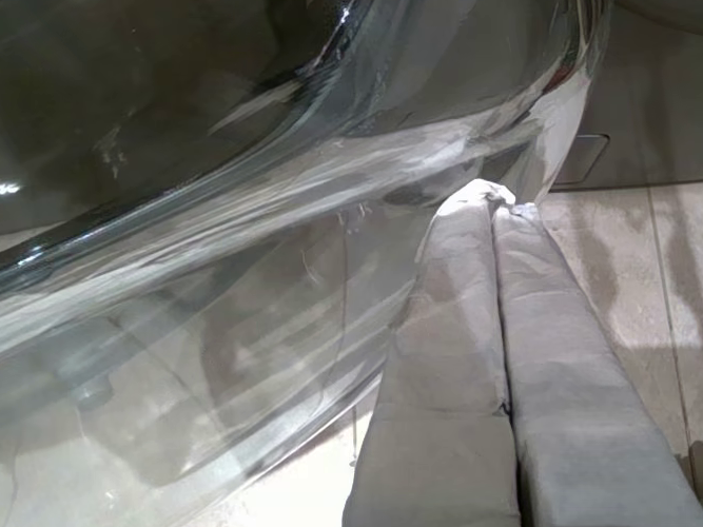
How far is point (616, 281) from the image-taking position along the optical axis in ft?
2.316

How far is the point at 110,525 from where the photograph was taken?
0.677 m

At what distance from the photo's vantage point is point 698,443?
65.0 cm

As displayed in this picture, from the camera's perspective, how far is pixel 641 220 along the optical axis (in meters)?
0.724

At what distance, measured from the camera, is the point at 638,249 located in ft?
2.343

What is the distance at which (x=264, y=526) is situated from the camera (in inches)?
26.12

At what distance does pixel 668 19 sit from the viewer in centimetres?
43.9

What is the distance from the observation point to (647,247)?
714 mm

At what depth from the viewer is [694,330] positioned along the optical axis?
0.683m
